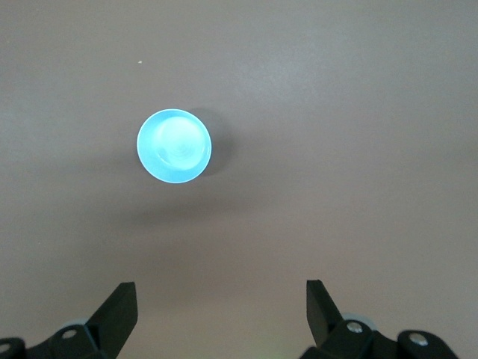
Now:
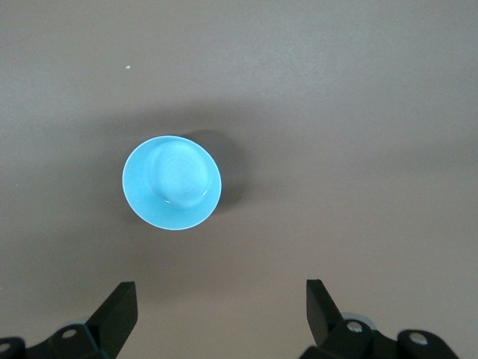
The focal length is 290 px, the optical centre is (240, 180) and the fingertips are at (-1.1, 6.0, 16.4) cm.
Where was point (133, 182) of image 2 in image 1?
[145, 146]
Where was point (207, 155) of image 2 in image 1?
[203, 128]
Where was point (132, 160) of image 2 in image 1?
[145, 128]
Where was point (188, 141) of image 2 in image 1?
[190, 116]
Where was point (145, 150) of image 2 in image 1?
[155, 121]
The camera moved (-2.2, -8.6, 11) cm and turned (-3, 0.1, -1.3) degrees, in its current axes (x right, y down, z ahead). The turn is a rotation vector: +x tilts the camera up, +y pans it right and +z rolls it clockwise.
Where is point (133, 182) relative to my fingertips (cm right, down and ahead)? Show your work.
Match in image 1: (145, 146)
Lens distortion: small
With the camera's turn undone = (145, 146) rotated by (3, -0.1, 1.3) degrees = (145, 128)
Shift in y = 128 - 182 = -54 px
Pixels from centre = 128 - 180 = -52 px
Depth = (focal length · move down - pixels from centre · move ahead) / shift = (290 · (-8.6) - (-52) · 11) / (-54) = (-2494 - (-572)) / (-54) = -1922 / (-54) = 35.6 cm
Right of the camera ≈ -13.3 cm
Down from the camera ≈ 0.2 cm
From the fingertips = (right, down, depth) - fingertips = (-13.3, 0.2, 35.6) - (-1.1, 6.0, 16.4) = (-12.2, -5.8, 19.2) cm
Between the fingers? no
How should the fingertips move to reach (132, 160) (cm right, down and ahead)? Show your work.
Match in image 1: (145, 128)
Lens distortion: small
With the camera's turn undone = (145, 128) rotated by (3, -0.1, 1.3) degrees = (145, 110)
Shift in y = 110 - 160 = -50 px
Pixels from centre = 110 - 180 = -70 px
Depth = (focal length · move down - pixels from centre · move ahead) / shift = (290 · (-8.6) - (-70) · 11) / (-50) = (-2494 - (-770)) / (-50) = -1724 / (-50) = 34.5 cm
Right of the camera = (x - centre x) · depth / focal length = (132 - 240) · 34.5 / 290 = -12.8 cm
Down from the camera = (y - centre y) · depth / focal length = (160 - 180) · 34.5 / 290 = -2.4 cm
From the fingertips = (right, down, depth) - fingertips = (-12.8, -2.4, 34.5) - (-1.1, 6.0, 16.4) = (-11.7, -8.4, 18.1) cm
Between the fingers? no
